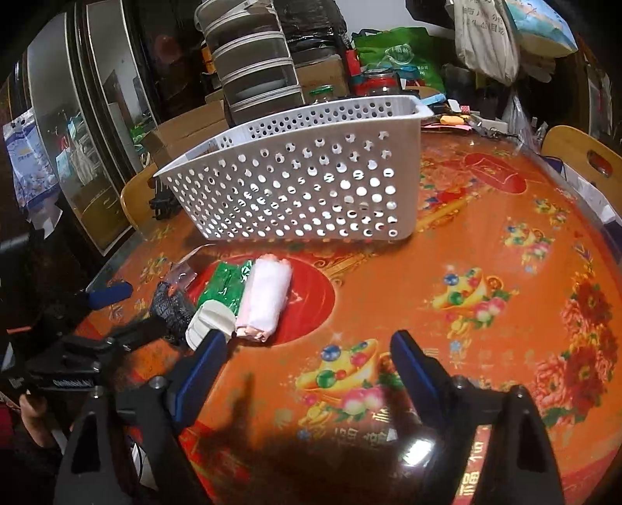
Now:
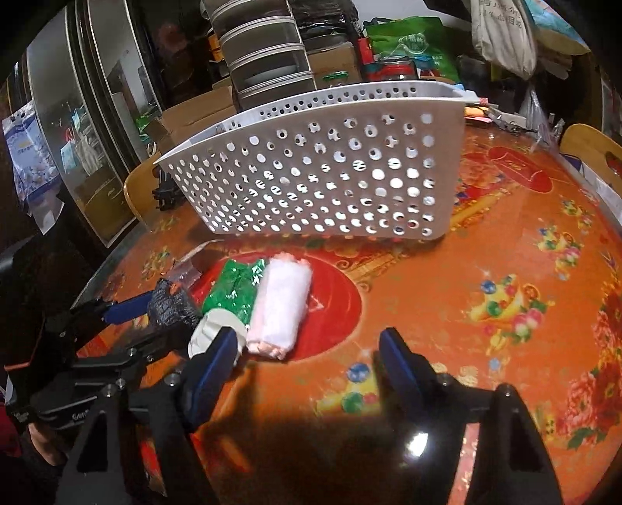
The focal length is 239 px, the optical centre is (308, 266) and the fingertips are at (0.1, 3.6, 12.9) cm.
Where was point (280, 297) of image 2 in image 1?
[264, 291]
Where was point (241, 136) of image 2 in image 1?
[231, 154]
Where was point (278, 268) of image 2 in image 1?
[263, 267]
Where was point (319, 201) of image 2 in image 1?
[298, 209]
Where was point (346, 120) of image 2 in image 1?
[316, 140]
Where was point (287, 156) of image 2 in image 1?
[270, 171]
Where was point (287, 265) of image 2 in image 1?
[270, 264]
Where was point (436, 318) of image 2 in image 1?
[401, 307]
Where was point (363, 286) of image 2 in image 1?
[336, 282]
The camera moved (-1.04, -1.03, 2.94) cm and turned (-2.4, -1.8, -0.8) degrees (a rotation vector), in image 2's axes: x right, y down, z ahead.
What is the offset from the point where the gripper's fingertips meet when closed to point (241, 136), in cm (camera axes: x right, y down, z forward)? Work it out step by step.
Match in image 1: (231, 154)
Lens distortion: too large to triangulate
Depth ~ 14.9 cm
Right of the camera ~ -4.8 cm
Down from the camera ~ -9.4 cm
From the fingertips = (right, down, depth) - fingertips = (-4.8, -9.4, 14.9) - (0.1, 3.6, 12.9) = (-4.9, -13.0, 2.0) cm
Between the fingers? no
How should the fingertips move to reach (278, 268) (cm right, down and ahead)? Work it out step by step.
Match in image 1: (263, 267)
Lens distortion: small
With the camera's turn undone = (263, 267) rotated by (2.4, 1.8, 0.8) degrees = (271, 256)
Disparity in y = 256 - 268 = -12 px
Pixels from centre = 256 - 266 = -10 px
Depth = (focal length * move down - pixels from centre * move ahead) / disparity = (239 * (-1.03) - (-10) * 2.94) / (-12) = (-246.17 - (-29.4)) / (-12) = -216.77 / (-12) = 18.1 cm
Right of the camera = (x - centre x) * depth / focal length = (278 - 308) * 18.1 / 239 = -2.3 cm
Down from the camera = (y - centre y) * depth / focal length = (268 - 266) * 18.1 / 239 = 0.2 cm
From the fingertips = (right, down, depth) - fingertips = (-2.3, 0.2, 18.1) - (0.1, 3.6, 12.9) = (-2.4, -3.4, 5.2) cm
Between the fingers? no
